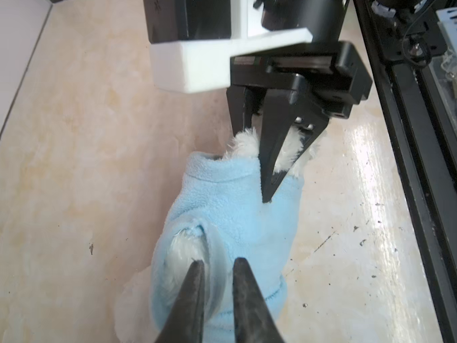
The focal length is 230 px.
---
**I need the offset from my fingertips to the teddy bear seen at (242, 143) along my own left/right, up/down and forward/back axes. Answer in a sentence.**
Your fingertips get to the teddy bear seen at (242, 143) if you move the hand 2.0 centimetres right, 1.6 centimetres up and 8.3 centimetres forward.

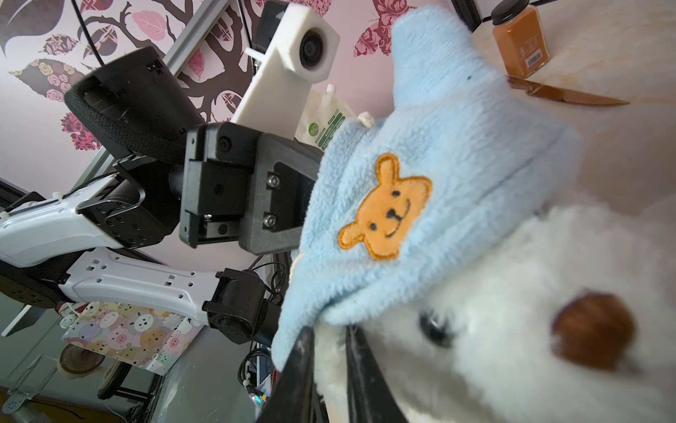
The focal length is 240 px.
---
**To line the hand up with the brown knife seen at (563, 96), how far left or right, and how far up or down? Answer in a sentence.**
To face the brown knife seen at (563, 96) head-on, the hand should translate 31.6 centimetres right and 6.1 centimetres up.

